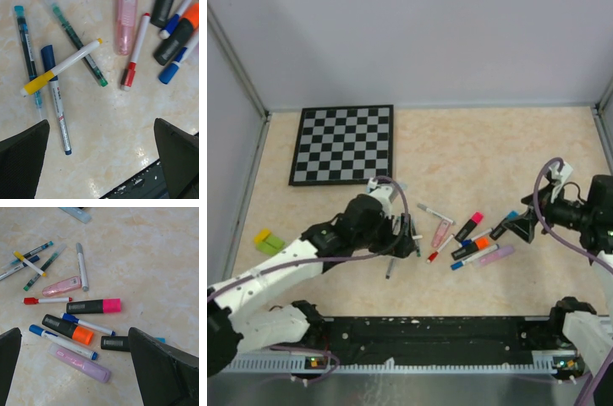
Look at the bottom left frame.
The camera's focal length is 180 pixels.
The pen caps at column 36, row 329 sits 21.8 cm from the gripper's fingertips.
